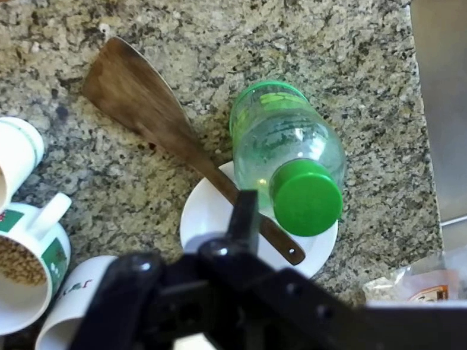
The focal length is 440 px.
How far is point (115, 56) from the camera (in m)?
0.445
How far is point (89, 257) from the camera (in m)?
0.518
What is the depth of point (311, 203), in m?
0.257
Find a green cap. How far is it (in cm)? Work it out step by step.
Location: (306, 196)
Edge pixels: (282, 165), (324, 230)
Apparent size = sqrt((324 - 282)**2 + (230 - 165)**2) = 77 px
Real size ~ 4.7 cm
Depth = focal length * real size / apparent size = 440 * 4.7 / 77 = 26.9 cm
